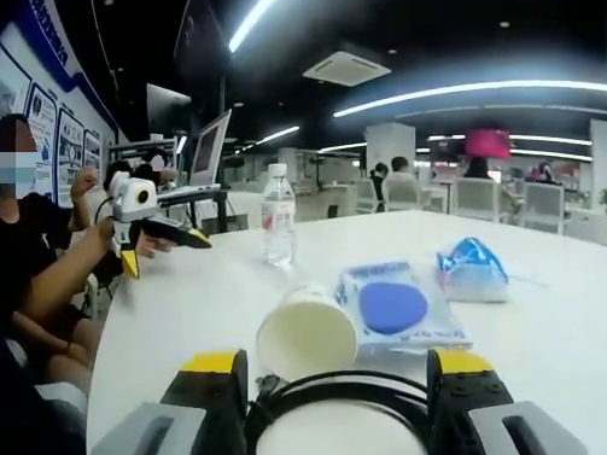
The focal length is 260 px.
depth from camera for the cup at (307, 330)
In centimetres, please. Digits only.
16.3

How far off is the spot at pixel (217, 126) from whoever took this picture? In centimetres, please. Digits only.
78.9

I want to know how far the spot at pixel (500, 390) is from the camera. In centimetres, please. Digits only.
5.2

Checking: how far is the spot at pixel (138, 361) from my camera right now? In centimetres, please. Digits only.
18.2

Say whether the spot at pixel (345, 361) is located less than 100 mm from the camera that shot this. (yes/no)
No.

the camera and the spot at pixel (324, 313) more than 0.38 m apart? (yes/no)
No.

